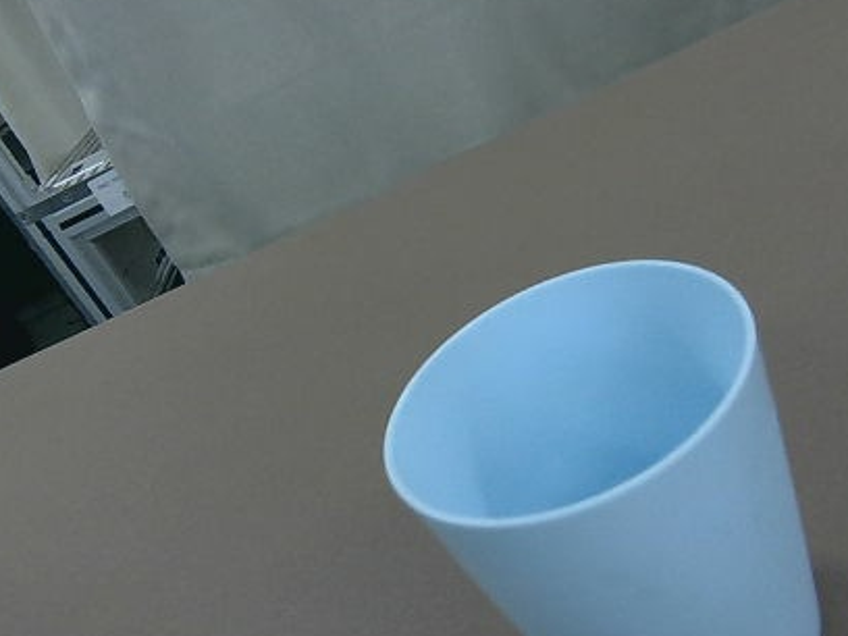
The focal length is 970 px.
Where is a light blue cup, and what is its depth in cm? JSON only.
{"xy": [587, 447], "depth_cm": 23.0}
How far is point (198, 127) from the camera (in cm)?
114.0
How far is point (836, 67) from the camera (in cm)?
43.4
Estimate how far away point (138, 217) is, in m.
1.287
